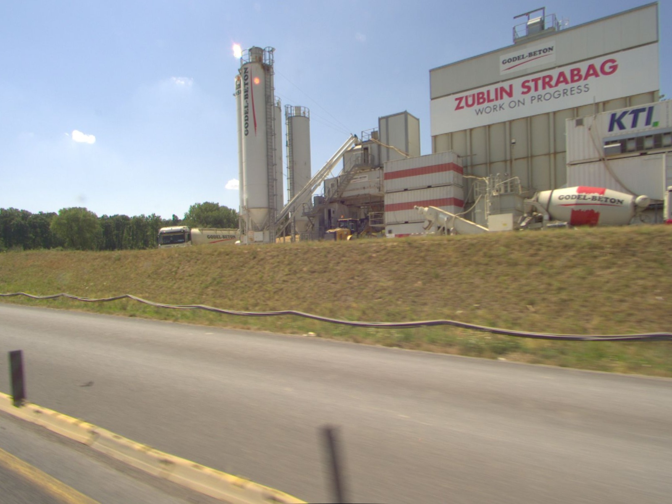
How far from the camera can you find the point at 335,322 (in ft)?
31.5

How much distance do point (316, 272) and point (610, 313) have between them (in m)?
8.84

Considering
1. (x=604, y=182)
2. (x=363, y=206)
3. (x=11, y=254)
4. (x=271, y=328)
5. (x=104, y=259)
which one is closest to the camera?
(x=271, y=328)

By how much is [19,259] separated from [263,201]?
18139mm

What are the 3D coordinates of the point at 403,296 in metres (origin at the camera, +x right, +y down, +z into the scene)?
(1.96, 1.25, 11.89)

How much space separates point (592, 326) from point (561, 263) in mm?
2324

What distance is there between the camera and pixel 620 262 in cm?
1027

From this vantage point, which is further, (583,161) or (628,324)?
(583,161)

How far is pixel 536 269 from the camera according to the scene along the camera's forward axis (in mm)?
11115

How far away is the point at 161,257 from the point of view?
20.7 m

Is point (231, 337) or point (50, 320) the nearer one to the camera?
point (231, 337)

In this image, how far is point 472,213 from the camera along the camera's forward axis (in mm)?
34810

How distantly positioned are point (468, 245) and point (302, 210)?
37897mm

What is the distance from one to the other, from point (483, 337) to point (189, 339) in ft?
20.9

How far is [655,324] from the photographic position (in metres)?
8.55

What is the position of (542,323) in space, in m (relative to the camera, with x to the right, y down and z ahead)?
(4.73, 1.56, 9.41)

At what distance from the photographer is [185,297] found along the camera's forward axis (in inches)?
635

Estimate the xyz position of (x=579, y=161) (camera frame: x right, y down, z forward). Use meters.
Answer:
(15.85, -5.67, 26.93)

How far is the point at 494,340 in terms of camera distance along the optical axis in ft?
29.4

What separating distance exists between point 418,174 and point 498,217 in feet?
30.6

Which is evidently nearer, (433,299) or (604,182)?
(433,299)

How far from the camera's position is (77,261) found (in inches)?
981

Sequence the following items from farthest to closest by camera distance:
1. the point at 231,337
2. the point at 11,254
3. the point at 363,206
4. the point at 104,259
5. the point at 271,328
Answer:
the point at 363,206 > the point at 11,254 > the point at 104,259 > the point at 271,328 > the point at 231,337
